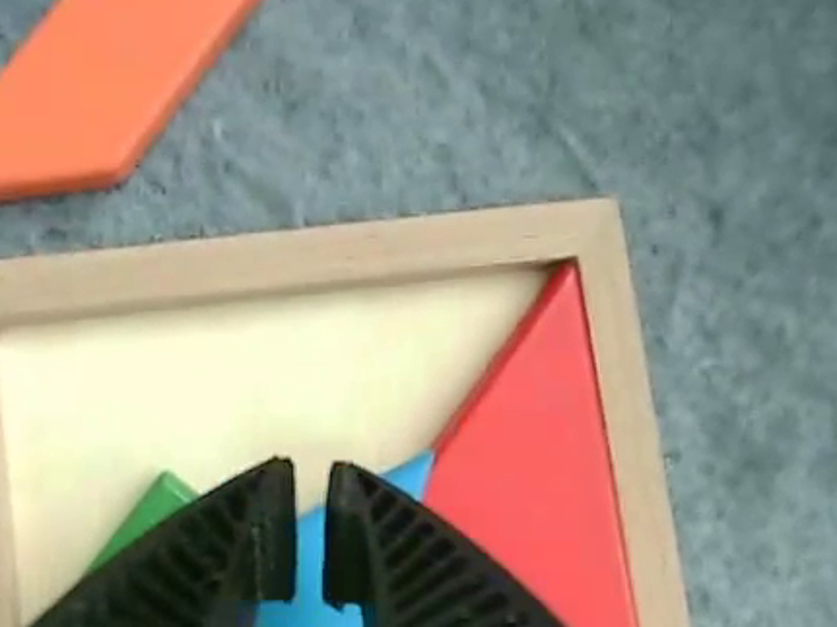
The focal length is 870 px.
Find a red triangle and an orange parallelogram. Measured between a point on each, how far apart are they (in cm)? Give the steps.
Red triangle: at (544, 457), depth ≈ 15.0 cm
Orange parallelogram: at (98, 78), depth ≈ 14.9 cm
Gap in the image plane ≈ 9.9 cm
Depth gap = 15.0 - 14.9 = 0.1 cm
Straight-line distance = √(gap in the image plane² + depth gap²) = √(9.9² + 0.1²) = 9.9 cm
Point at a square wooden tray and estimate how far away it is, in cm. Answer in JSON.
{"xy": [272, 253], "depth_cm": 14.9}
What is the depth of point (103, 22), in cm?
15.0
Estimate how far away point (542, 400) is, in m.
0.15
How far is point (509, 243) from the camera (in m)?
0.15
